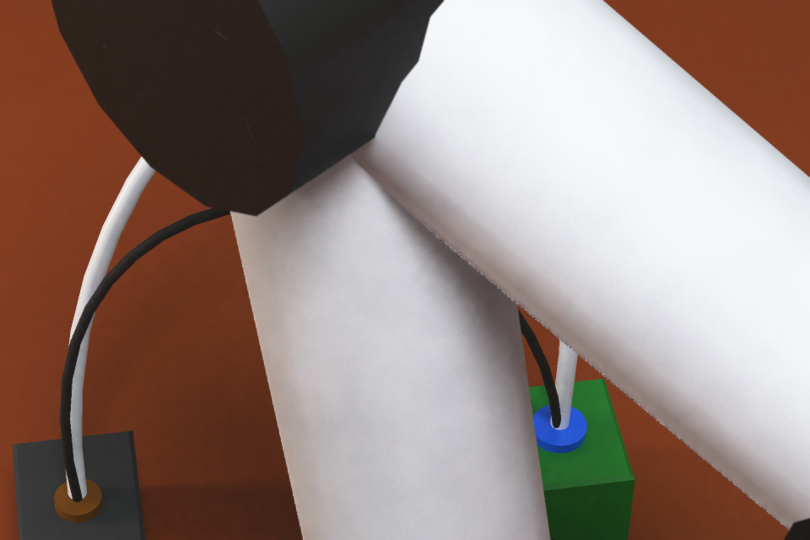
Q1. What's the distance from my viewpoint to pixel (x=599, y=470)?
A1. Approx. 1073 mm

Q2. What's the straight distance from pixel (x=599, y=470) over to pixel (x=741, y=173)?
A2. Approx. 400 mm

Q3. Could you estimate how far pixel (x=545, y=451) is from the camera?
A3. Approx. 1081 mm

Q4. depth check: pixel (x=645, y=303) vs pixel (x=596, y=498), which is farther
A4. Pixel (x=596, y=498)

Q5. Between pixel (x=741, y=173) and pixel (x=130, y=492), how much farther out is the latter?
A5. Approx. 384 mm

